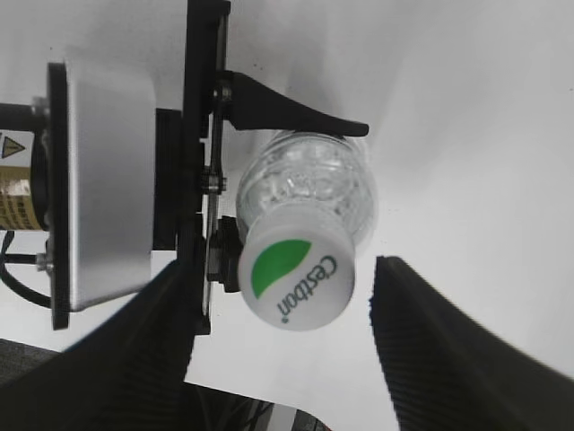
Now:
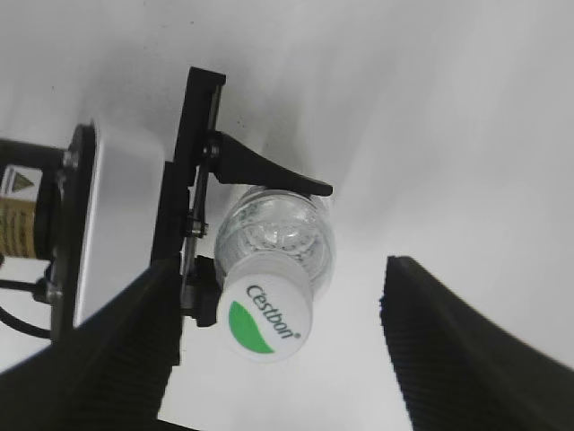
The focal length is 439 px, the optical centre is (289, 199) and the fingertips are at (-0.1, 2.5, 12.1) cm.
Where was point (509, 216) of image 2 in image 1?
out of view
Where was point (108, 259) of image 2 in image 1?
[101, 224]
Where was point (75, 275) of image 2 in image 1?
[65, 244]
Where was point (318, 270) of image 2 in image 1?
[359, 221]
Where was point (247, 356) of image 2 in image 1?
[278, 325]
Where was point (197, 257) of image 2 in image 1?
[222, 218]
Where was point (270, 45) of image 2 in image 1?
out of view
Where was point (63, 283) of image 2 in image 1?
[52, 254]
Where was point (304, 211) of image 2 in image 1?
[338, 154]
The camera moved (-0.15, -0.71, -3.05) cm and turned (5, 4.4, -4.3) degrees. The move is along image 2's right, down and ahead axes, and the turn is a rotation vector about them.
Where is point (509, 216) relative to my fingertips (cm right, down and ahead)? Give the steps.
Match in image 1: out of view, so can't triangulate
Estimated depth ≈ 30.3 cm
Right of the camera = (x - centre x) × depth / focal length = (509 - 289) × 30.3 / 439 = 15.2 cm
Down from the camera = (y - centre y) × depth / focal length = (216 - 199) × 30.3 / 439 = 1.2 cm
From the fingertips = (right, down, depth) - fingertips = (15.2, 1.2, 30.3) - (-0.1, 2.5, 12.1) = (15.3, -1.3, 18.2) cm
If I closed now, would that point be between the fingertips? no
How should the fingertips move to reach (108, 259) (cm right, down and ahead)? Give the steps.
Match in image 1: (101, 224)
Lens distortion: small
Without the rotation = (101, 224) rotated by (-5, -4.4, 4.3) degrees = (55, 248)
Shift in x = 55 - 108 = -53 px
Pixels from centre = 55 - 289 = -234 px
Depth = (focal length × move right - pixels from centre × move ahead) / shift = (439 × (-0.15) - (-234) × (-3.05)) / (-53) = (-65.85 - 713.7) / (-53) = -779.55 / (-53) = 14.7 cm
Right of the camera = (x - centre x) × depth / focal length = (108 - 289) × 14.7 / 439 = -6.1 cm
Down from the camera = (y - centre y) × depth / focal length = (259 - 199) × 14.7 / 439 = 2.0 cm
From the fingertips = (right, down, depth) - fingertips = (-6.1, 2.0, 14.7) - (-0.1, 2.5, 12.1) = (-6.0, -0.5, 2.6) cm
If I closed now, would that point be between the fingertips? no
